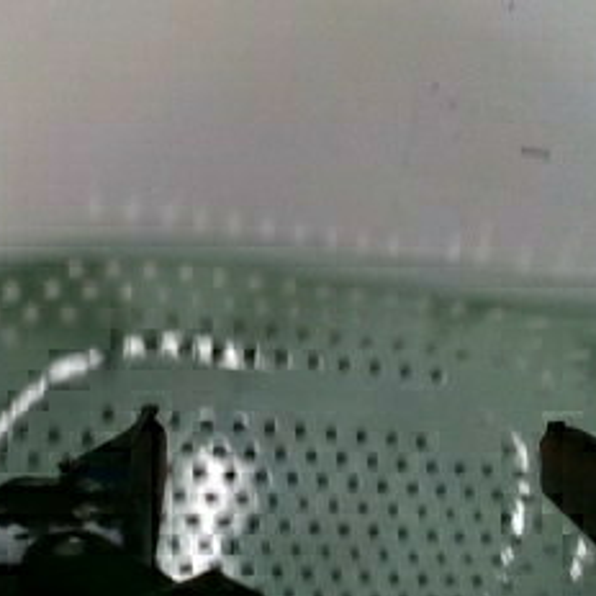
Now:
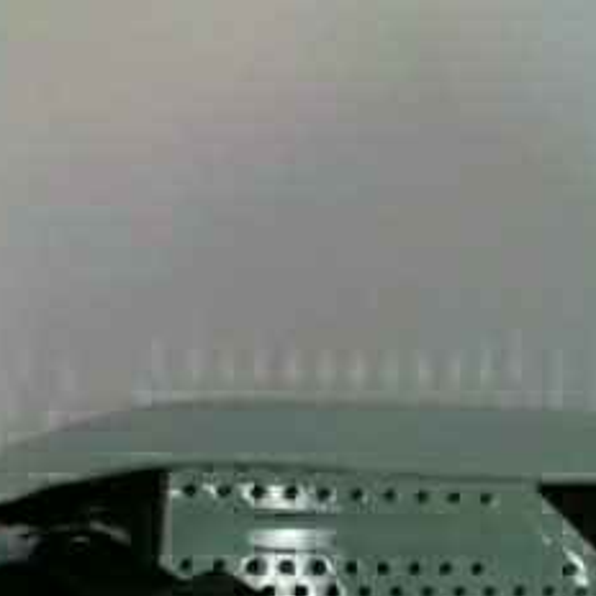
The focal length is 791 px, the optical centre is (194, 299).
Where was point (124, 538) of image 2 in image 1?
on the gripper
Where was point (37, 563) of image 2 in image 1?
on the gripper
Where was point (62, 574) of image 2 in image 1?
on the gripper
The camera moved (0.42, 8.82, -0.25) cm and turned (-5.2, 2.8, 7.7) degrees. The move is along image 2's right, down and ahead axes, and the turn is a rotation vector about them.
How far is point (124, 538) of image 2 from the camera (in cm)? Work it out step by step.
Same point in image 1: it moves with the camera, so can't triangulate
Depth ≈ 10.8 cm
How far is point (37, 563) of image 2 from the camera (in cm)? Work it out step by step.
Same point in image 1: it moves with the camera, so can't triangulate
Depth ≈ 10.3 cm
